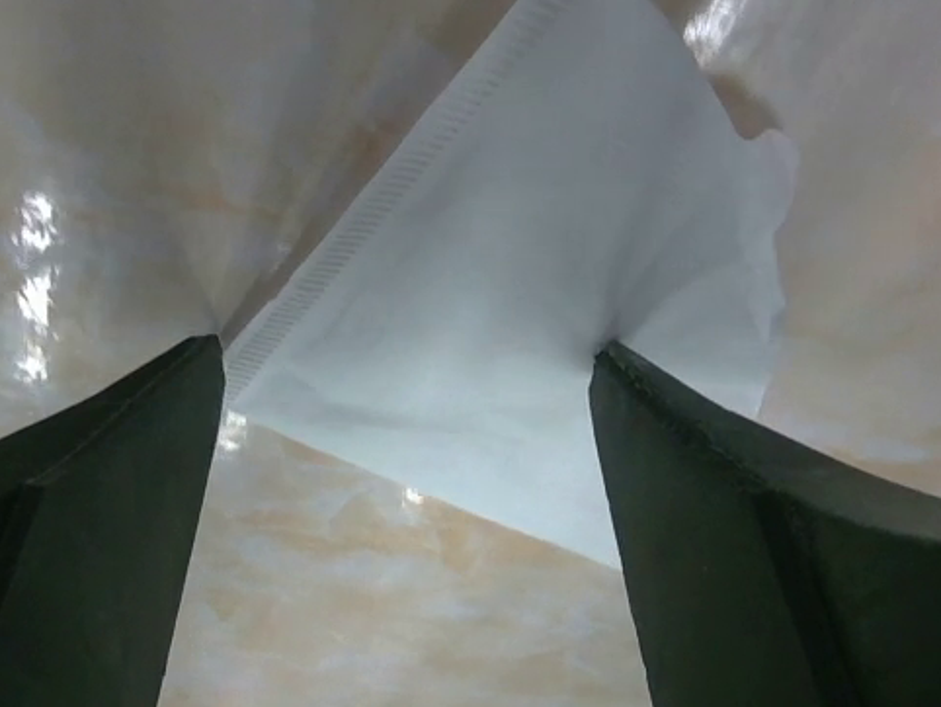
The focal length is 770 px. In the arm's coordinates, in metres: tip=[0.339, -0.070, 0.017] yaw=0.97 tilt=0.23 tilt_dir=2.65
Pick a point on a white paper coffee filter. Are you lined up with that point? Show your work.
White paper coffee filter: pixel (574, 202)
Where the gripper would land: (401, 353)
Gap right in the image ≈ 0.029 m
Gap up in the image ≈ 0.037 m
Image right, in the arm's axes = (cos(yaw), sin(yaw)) = (cos(0.97), sin(0.97)) = (0.565, 0.825)
Image up, in the arm's axes = (-sin(yaw), cos(yaw)) = (-0.825, 0.565)
Move = gap right × image right + gap up × image up = 0.029 × (0.565, 0.825) + 0.037 × (-0.825, 0.565) = (-0.014, 0.045) m
New position = tip + move = (0.339, -0.070) + (-0.014, 0.045) = (0.325, -0.025) m
Distance to move = √((-0.014)² + 0.045²) = 0.047 m
Lined up (within 0.02 m)? 0.047 ≥ 0.02, so no
